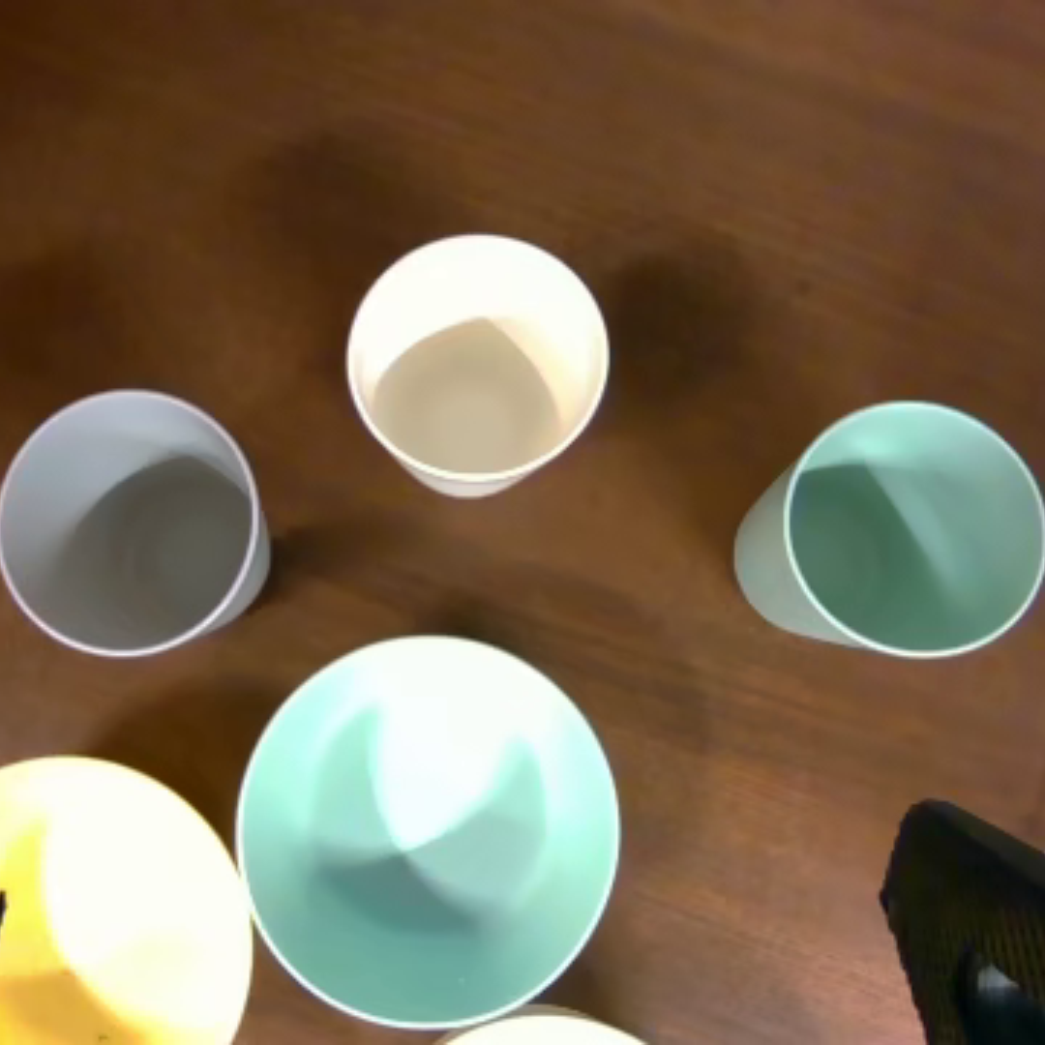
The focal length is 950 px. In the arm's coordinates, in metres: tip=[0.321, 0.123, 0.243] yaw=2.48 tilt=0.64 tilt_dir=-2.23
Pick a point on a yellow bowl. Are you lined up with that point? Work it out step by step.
Yellow bowl: pixel (120, 962)
Where the gripper would land if lowered vertically: (443, 743)
Offset right in the picture ≈ -0.112 m
Offset up in the picture ≈ -0.077 m
Picture right, in the arm's axes = (cos(yaw), sin(yaw)) = (cos(2.48), sin(2.48)) = (-0.789, 0.614)
Picture up, in the arm's axes = (-sin(yaw), cos(yaw)) = (-0.614, -0.789)
Move = offset right * picture right + offset up * picture up = -0.112 * (-0.789, 0.614) + (-0.077) * (-0.614, -0.789) = (0.136, -0.008) m
Goal = tip + move = (0.321, 0.123) + (0.136, -0.008) = (0.457, 0.115) m
Length of the move = sqrt(0.136^2 + (-0.008)^2) = 0.136 m
Lined up (within 0.02 m)? 0.136 >= 0.02, so no
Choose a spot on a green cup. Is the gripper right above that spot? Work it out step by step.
Green cup: pixel (889, 555)
Where the gripper would land if lowered vertically: (443, 743)
Offset right in the picture ≈ 0.165 m
Offset up in the picture ≈ 0.070 m
Picture right, in the arm's axes = (cos(yaw), sin(yaw)) = (cos(2.48), sin(2.48)) = (-0.789, 0.614)
Picture up, in the arm's axes = (-sin(yaw), cos(yaw)) = (-0.614, -0.789)
Move = offset right * picture right + offset up * picture up = 0.165 * (-0.789, 0.614) + 0.070 * (-0.614, -0.789) = (-0.173, 0.046) m
Goal = tip + move = (0.321, 0.123) + (-0.173, 0.046) = (0.148, 0.169) m
Length of the move = sqrt((-0.173)^2 + 0.046^2) = 0.179 m
Lined up (within 0.02 m)? 0.179 >= 0.02, so no
